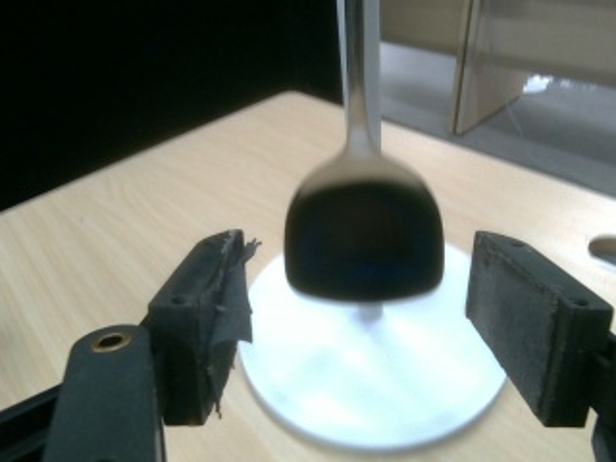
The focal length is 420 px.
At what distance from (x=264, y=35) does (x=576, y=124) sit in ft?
5.360

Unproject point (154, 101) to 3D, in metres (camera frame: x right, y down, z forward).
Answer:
(-0.305, -0.260, 0.842)

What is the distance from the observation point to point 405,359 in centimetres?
29.5

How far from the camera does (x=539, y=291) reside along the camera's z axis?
75mm

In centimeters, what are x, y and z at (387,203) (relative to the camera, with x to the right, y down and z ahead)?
(3.8, -1.3, 20.0)

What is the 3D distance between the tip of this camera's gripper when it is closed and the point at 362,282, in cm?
10.1

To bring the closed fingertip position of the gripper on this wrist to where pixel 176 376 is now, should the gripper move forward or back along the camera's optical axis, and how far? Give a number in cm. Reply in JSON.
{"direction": "back", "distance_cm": 4.0}

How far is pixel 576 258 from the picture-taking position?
1.198ft

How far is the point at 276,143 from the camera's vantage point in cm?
57.8

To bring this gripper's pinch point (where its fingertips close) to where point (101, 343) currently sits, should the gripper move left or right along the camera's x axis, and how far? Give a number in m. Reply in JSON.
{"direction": "left", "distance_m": 0.044}

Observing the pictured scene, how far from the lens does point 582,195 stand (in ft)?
1.426

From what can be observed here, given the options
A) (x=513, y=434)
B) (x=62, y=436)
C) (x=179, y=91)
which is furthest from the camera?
(x=179, y=91)

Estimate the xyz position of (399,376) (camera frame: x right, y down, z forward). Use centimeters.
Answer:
(6.3, 9.9, 28.4)

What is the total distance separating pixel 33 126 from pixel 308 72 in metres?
0.645

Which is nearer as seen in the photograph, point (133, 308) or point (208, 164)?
point (133, 308)

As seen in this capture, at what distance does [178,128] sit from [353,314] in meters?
0.711

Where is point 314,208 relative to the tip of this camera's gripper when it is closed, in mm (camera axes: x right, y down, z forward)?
(-8, -17, 91)

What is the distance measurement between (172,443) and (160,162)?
390mm

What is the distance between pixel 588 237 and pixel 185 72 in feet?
2.555

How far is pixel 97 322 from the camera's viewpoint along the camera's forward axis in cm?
36.0

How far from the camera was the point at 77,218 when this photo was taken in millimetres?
486

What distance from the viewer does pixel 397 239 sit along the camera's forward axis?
7.98 inches

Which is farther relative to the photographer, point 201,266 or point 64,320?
point 64,320

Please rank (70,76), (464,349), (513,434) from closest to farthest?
(513,434) → (464,349) → (70,76)

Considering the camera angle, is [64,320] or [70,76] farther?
[70,76]

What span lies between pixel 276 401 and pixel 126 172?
1.328ft

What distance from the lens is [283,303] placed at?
1.128 feet
